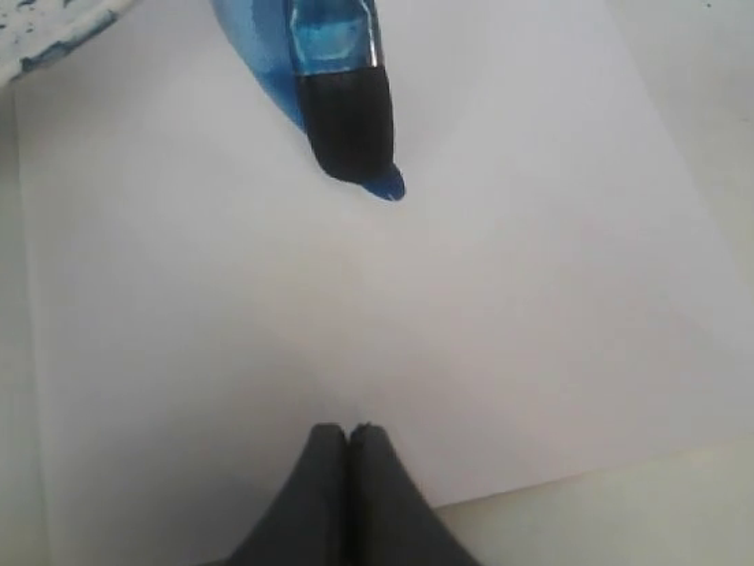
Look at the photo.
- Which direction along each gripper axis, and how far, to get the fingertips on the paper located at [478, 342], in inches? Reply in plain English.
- Should be 1.2 inches to the right, 0.2 inches up and 1.7 inches forward.
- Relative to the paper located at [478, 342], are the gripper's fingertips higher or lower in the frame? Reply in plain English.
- In the frame, the gripper's fingertips appear lower than the paper located at [478, 342].
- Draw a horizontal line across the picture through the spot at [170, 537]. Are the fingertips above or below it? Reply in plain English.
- In the picture, the fingertips are above the spot at [170, 537].
